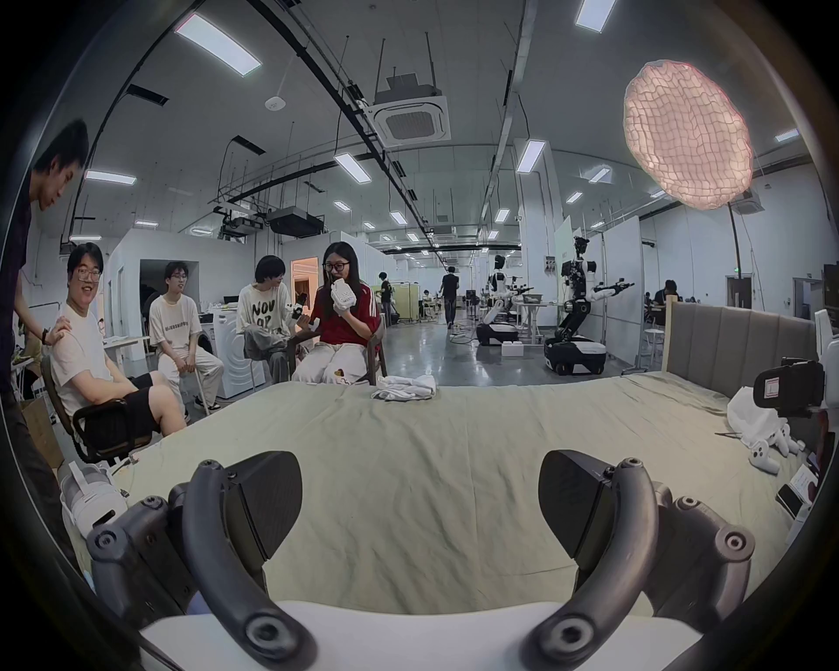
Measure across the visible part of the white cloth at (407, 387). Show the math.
Physical size ≈ 22.5 cm
Opposite edges: (377, 389), (436, 387)
Size in the image = √((436 - 377)² + (389 - 387)²) = 59 px
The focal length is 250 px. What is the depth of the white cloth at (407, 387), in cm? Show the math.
Depth = focal length × physical size / size in the image = 250 × 22.5 / 59 = 95.3 cm
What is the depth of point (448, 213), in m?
7.486
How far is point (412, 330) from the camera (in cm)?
629.6
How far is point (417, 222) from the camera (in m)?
7.660
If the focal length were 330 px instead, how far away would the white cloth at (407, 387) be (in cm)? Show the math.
Depth = focal length × physical size / size in the image = 330 × 22.5 / 59 = 125.8 cm
